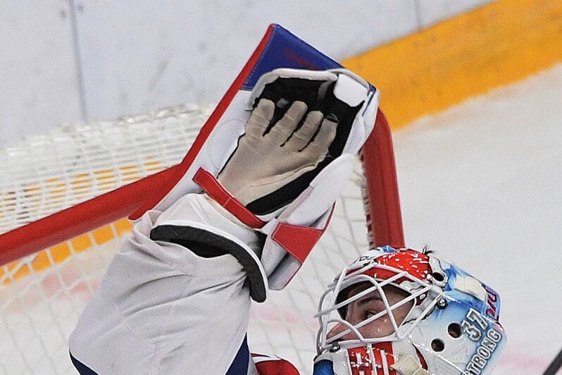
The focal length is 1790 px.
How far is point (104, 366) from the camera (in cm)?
240.4
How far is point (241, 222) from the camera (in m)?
2.339
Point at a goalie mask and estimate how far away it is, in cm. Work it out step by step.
Pixel: (406, 326)
Endpoints: (318, 335), (498, 316)
Size in the image = √((498 − 318)² + (335 − 316)²) = 181 px
True size ≈ 28.0 cm
Depth = focal length × true size ÷ size in the image = 1790 × 28.0 ÷ 181 = 276.9 cm
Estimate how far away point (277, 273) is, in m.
2.359
